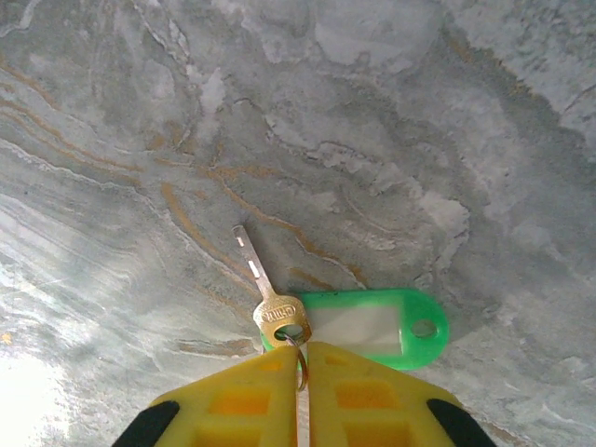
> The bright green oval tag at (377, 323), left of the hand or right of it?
right
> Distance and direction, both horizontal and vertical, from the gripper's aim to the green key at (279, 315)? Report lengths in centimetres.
0.6 centimetres left, 1.0 centimetres up
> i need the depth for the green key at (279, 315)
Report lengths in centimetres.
9.5 centimetres
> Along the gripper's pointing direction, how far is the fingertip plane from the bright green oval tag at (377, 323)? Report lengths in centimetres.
0.5 centimetres
